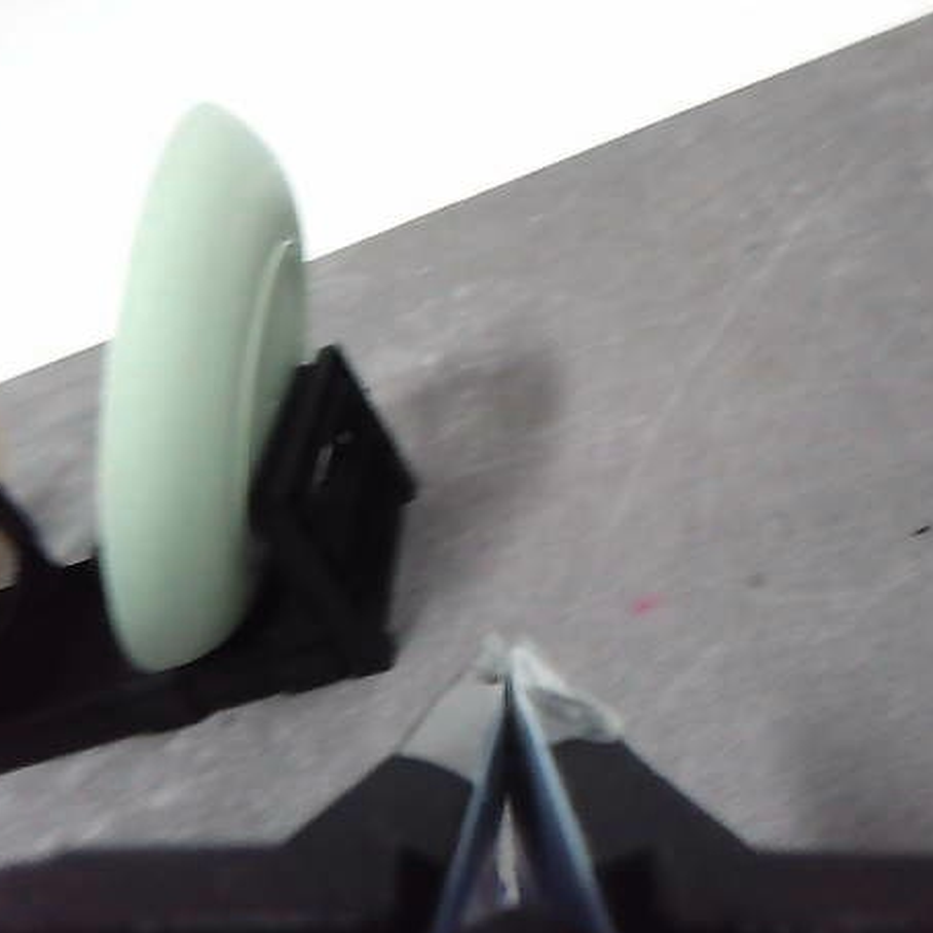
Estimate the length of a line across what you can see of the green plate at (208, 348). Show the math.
True span ≈ 17.0 cm
Opposite edges: (138, 665), (253, 135)
Span in the image = sqrt((253 - 138)^2 + (665 - 135)^2) = 542 px
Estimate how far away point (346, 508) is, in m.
0.34
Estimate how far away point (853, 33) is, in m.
0.68
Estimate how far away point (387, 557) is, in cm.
37.5
